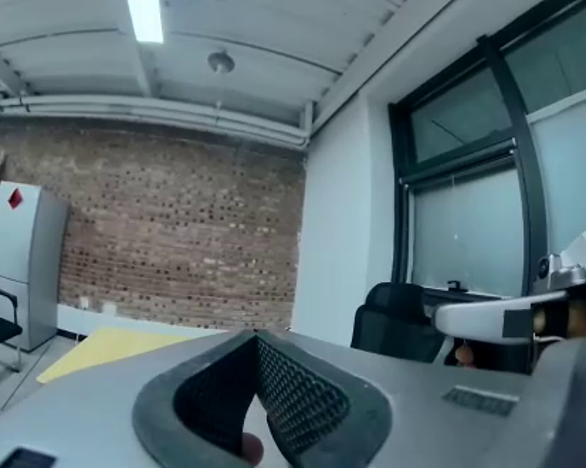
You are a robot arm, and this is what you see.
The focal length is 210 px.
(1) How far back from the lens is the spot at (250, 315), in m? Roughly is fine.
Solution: Depth: 2.18 meters.
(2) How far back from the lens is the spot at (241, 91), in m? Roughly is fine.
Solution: Depth: 1.91 meters.
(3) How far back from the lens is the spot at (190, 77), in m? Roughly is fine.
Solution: Depth: 1.64 meters.
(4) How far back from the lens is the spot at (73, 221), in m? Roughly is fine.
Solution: Depth: 1.47 meters.
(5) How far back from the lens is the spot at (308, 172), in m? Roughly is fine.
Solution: Depth: 2.46 meters.
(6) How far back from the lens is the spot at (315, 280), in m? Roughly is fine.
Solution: Depth: 2.02 meters.
